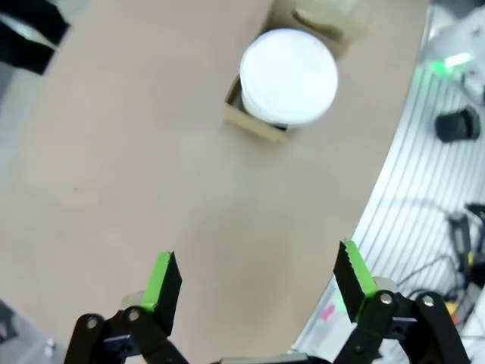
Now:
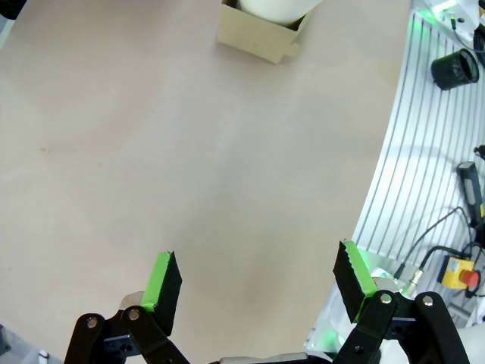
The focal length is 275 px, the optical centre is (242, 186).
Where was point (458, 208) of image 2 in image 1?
[446, 256]
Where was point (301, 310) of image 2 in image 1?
[280, 334]
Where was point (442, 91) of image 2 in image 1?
[443, 144]
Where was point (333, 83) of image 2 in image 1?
[327, 151]
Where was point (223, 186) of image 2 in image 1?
[226, 233]
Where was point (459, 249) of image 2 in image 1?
[444, 292]
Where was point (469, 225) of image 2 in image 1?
[456, 271]
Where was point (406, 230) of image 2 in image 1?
[391, 272]
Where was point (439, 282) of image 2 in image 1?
hidden
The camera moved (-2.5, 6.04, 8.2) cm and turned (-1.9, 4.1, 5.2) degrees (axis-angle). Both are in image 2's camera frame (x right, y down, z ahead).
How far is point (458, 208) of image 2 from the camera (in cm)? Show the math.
Same point in image 1: (446, 256)
Lens distortion: too large to triangulate
Depth ≈ 54.1 cm
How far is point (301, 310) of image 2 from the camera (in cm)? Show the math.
Same point in image 1: (280, 334)
Lens distortion: too large to triangulate
Depth ≈ 35.4 cm
